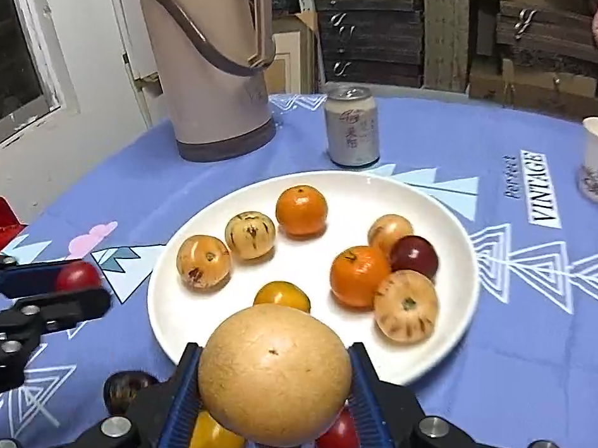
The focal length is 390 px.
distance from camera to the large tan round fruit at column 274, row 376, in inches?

3.8

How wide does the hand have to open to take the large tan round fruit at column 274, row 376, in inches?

1.7

